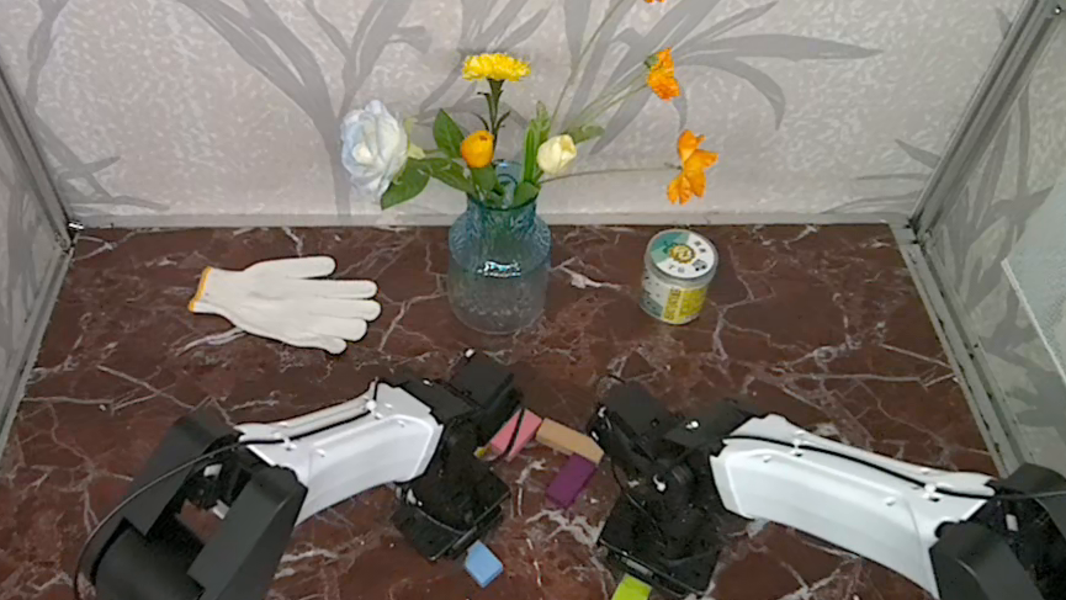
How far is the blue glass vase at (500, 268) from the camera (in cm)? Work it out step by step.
Real size ≈ 11.4 cm
Endpoints: (450, 268), (549, 268)
Size in pixels = 549 − 450 = 99 px
Focal length ≈ 910 px
Distance from the camera = focal length × real size / size in pixels = 910 × 11.4 / 99 = 104.8 cm
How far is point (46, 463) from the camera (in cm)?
100.4
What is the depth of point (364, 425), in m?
0.628
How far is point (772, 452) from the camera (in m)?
0.616
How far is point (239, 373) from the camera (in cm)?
108.2
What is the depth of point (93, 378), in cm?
107.8
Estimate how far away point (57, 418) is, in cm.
103.9
